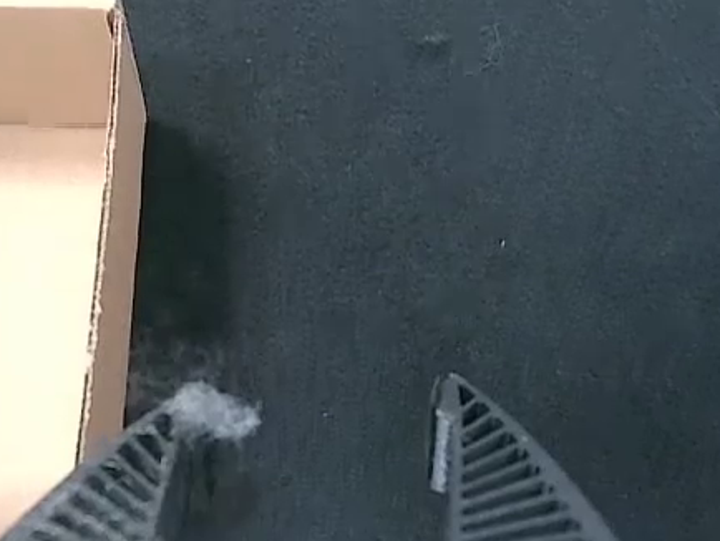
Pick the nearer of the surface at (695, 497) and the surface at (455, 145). the surface at (695, 497)
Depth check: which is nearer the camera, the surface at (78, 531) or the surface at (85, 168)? the surface at (78, 531)
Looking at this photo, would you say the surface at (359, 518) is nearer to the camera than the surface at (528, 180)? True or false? true
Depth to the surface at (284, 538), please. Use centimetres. approx. 19.5 centimeters
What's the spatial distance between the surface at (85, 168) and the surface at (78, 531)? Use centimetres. approx. 16.4 centimeters
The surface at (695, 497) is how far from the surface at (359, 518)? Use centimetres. approx. 9.1 centimeters
